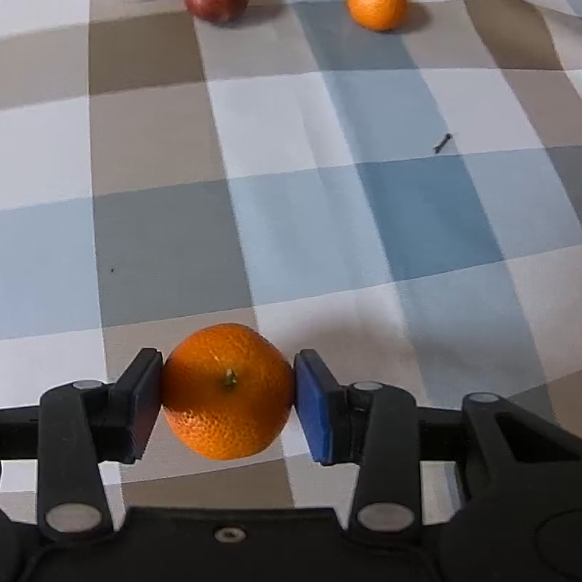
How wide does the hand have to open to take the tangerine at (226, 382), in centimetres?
3.8 centimetres
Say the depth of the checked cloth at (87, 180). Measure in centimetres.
24.4 centimetres
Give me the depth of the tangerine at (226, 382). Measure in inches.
5.4 inches
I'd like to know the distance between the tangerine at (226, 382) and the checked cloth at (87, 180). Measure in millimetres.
142 millimetres
